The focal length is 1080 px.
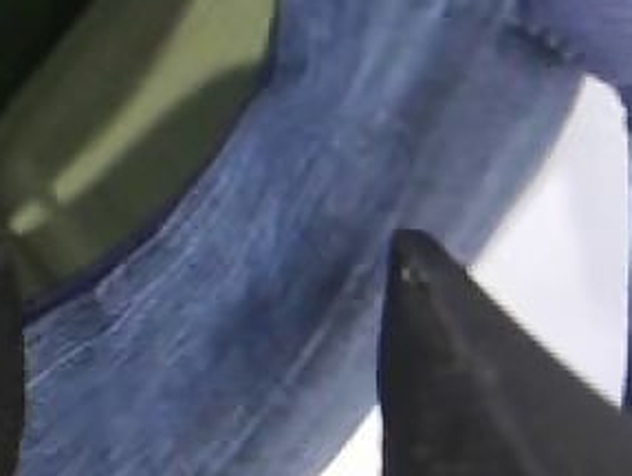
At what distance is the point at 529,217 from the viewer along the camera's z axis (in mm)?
311

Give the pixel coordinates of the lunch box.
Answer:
[166,73]

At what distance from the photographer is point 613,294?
11.73 inches

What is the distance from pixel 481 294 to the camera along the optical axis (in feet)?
0.36

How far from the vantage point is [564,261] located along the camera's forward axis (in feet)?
1.00

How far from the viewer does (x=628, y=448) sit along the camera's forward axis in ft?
0.28

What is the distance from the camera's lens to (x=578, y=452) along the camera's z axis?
3.36 inches
